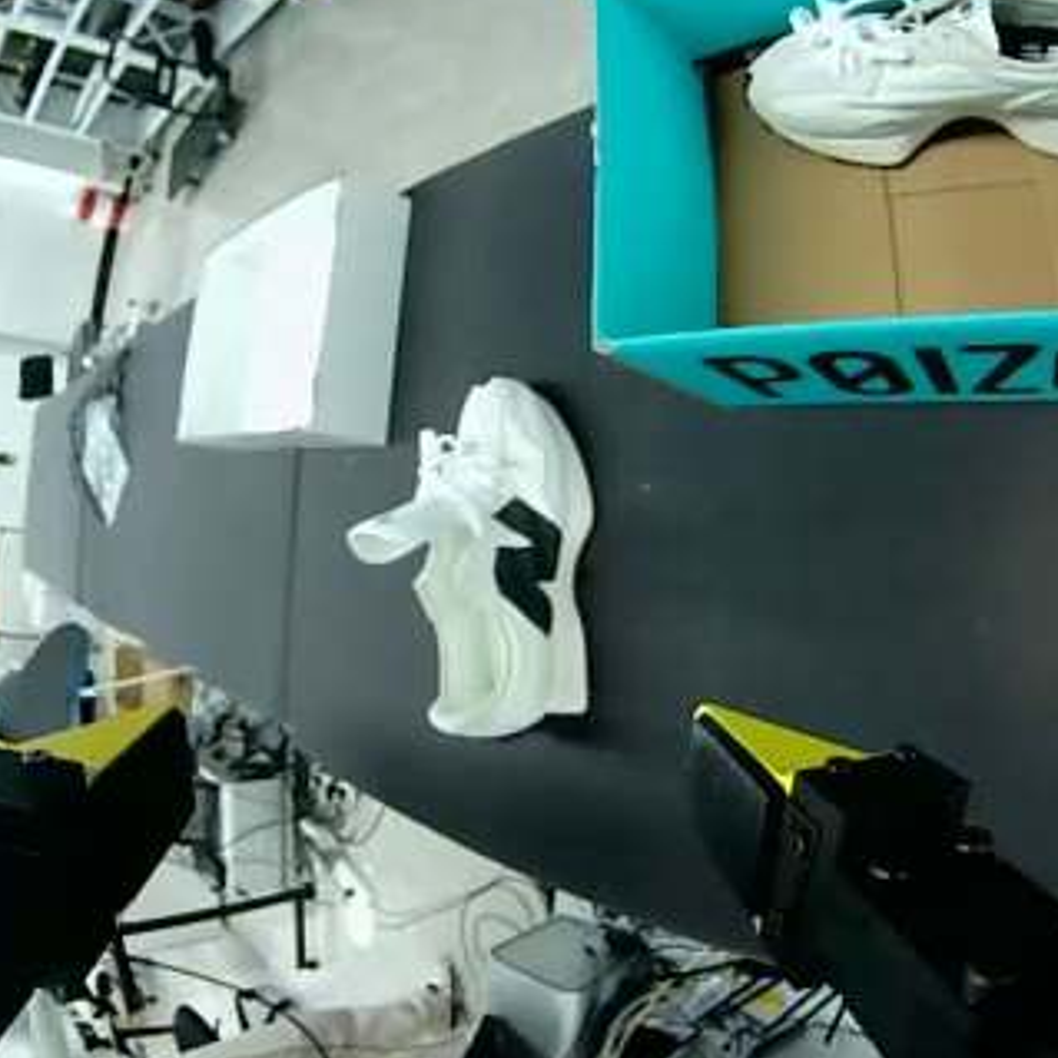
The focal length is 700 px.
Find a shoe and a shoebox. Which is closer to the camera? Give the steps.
Shoe: at (489, 558), depth ≈ 51.1 cm
Shoebox: at (936, 369), depth ≈ 29.4 cm
Comparison: 29.4 < 51.1
Answer: shoebox
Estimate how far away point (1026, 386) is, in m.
0.28
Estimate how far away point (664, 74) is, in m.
0.44
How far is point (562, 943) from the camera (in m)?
1.13
